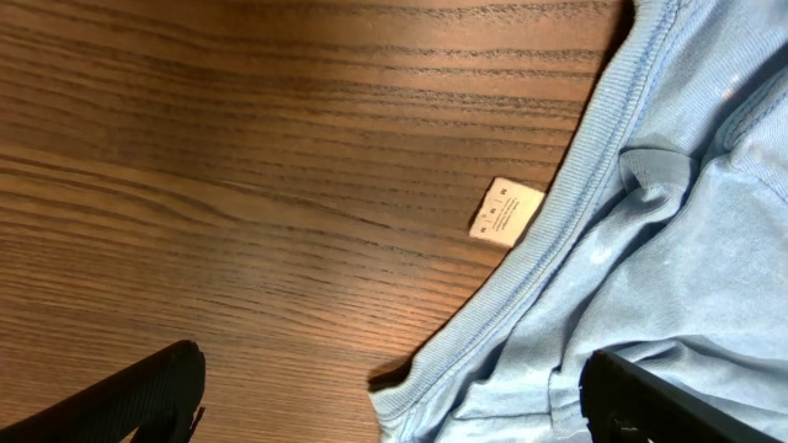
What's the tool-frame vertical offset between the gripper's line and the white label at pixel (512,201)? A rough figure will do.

9 millimeters up.

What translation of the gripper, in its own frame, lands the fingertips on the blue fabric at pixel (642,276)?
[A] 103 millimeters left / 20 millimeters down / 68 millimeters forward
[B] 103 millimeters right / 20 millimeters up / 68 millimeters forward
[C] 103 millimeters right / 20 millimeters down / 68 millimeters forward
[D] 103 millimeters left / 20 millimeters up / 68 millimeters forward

C

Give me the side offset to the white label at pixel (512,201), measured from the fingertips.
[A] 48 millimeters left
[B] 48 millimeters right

B

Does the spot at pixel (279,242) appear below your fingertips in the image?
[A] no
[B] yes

A

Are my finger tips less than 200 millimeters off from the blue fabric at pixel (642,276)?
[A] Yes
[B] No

A

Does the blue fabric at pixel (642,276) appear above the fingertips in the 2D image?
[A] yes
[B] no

A

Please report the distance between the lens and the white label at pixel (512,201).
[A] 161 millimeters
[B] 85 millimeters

A

